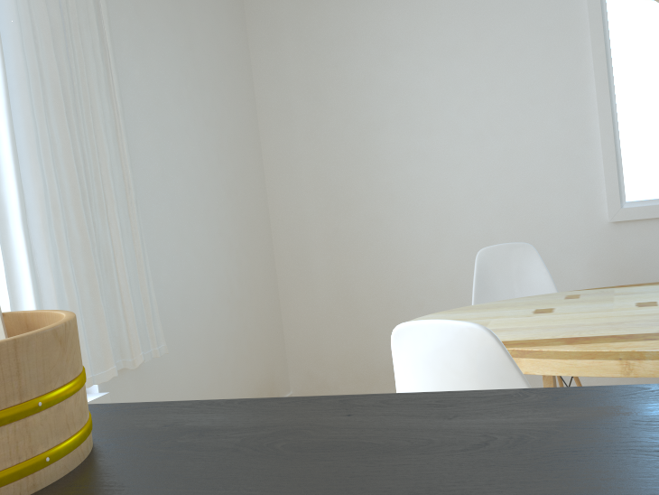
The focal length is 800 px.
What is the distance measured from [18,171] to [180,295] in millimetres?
1160

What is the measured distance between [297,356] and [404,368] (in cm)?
297

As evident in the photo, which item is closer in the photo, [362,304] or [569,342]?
[569,342]

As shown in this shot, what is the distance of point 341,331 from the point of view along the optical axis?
458 centimetres

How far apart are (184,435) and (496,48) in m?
3.64

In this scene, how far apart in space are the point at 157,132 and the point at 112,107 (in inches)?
16.0

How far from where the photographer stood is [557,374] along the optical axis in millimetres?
2023

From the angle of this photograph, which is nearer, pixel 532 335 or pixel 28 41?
pixel 532 335

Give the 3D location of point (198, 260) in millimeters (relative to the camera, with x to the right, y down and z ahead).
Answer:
(-626, 62, 3873)

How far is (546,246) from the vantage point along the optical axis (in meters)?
4.12

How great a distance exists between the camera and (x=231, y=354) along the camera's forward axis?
4099 millimetres

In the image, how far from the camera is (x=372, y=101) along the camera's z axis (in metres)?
4.38

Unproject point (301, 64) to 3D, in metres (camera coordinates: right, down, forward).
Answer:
(-0.16, -1.03, 4.50)

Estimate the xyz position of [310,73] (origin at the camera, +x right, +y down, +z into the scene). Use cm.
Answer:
(-11, -98, 449)

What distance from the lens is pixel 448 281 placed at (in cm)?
433

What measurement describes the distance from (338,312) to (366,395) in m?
3.67

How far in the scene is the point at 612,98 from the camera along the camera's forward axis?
391 cm

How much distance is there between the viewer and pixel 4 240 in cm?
269

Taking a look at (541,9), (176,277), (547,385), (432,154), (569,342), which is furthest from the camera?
(432,154)

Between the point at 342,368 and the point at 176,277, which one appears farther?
the point at 342,368

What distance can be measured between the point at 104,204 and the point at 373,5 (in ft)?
6.58

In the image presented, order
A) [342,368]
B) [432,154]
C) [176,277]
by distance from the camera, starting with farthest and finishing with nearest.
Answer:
[342,368], [432,154], [176,277]

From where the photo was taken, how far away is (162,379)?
351 cm
